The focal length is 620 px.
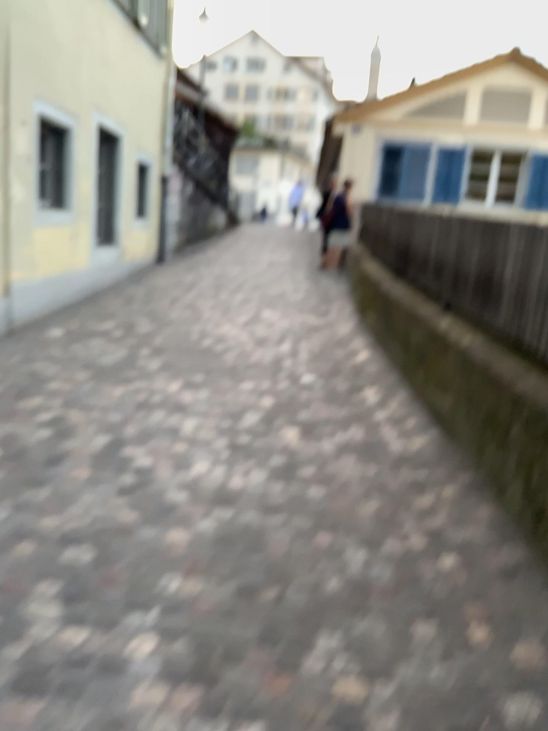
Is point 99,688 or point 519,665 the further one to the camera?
point 519,665

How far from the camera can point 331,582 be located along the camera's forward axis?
7.50ft

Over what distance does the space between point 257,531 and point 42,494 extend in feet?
3.08

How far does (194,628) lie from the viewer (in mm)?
1961

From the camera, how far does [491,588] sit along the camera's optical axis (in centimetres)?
229

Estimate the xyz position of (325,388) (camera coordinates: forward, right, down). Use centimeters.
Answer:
(457, 39, 23)

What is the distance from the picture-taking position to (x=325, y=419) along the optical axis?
3941 millimetres

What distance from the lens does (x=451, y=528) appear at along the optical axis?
269 cm

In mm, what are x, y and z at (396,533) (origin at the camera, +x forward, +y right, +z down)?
(2652, 531, 757)

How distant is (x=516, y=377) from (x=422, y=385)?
1.39 metres

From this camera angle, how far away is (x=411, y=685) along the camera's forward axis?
6.02 feet

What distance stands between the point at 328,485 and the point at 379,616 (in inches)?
37.8

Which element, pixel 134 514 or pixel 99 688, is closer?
pixel 99 688

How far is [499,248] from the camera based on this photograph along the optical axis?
329 centimetres

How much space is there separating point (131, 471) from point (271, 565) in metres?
0.94

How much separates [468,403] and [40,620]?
233 cm

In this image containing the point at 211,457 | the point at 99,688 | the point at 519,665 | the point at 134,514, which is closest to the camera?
the point at 99,688

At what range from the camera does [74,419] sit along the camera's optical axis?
3480 millimetres

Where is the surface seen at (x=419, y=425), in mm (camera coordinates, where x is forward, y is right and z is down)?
(3867, 917, 425)

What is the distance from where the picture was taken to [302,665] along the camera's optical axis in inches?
73.5

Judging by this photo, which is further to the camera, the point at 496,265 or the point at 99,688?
the point at 496,265

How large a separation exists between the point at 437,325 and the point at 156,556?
7.62 feet

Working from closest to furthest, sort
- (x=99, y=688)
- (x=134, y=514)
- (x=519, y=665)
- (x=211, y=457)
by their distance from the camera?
(x=99, y=688) < (x=519, y=665) < (x=134, y=514) < (x=211, y=457)
